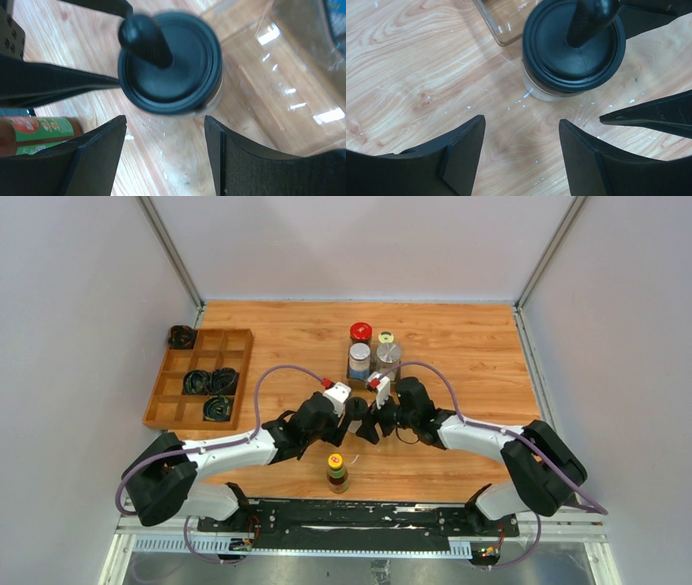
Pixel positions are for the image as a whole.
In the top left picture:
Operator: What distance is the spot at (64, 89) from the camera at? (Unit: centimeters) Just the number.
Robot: 10.4
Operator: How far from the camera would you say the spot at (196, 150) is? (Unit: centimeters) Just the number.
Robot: 19.4
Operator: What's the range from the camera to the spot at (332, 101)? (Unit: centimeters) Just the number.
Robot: 16.6
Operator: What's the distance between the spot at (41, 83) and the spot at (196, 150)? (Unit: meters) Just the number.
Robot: 0.155
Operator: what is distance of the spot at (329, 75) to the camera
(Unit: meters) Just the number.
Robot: 0.156
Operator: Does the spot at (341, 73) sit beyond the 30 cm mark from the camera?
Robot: No.
